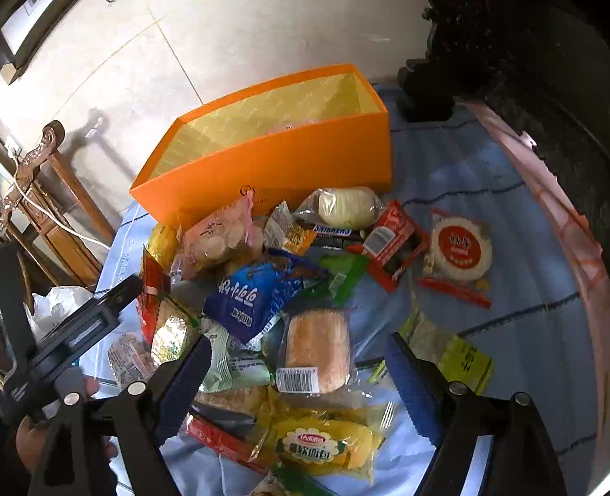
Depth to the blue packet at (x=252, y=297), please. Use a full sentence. The blue packet at (x=252, y=297) lies at roughly 19.8 centimetres from the camera.
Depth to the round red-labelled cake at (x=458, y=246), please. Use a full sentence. The round red-labelled cake at (x=458, y=246) lies at roughly 22.3 centimetres from the camera.
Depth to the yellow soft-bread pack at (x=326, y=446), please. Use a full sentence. The yellow soft-bread pack at (x=326, y=446) lies at roughly 14.1 centimetres from the camera.
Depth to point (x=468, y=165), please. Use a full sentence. Point (x=468, y=165) lies at roughly 30.0 centimetres from the camera.
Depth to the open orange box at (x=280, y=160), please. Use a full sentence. The open orange box at (x=280, y=160) lies at roughly 26.1 centimetres from the camera.
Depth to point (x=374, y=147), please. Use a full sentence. Point (x=374, y=147) lies at roughly 24.7 centimetres from the camera.
